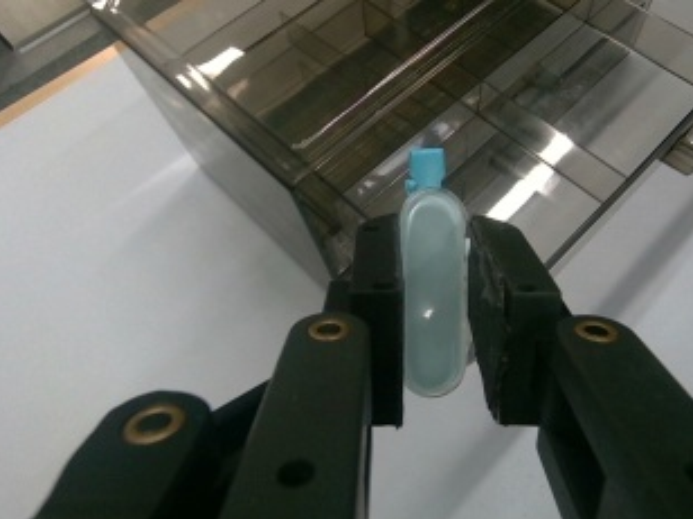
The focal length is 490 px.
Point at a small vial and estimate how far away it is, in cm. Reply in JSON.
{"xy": [433, 295], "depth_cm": 9.9}
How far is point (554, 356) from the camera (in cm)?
7.5
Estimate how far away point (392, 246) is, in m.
0.096
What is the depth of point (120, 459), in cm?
5.4
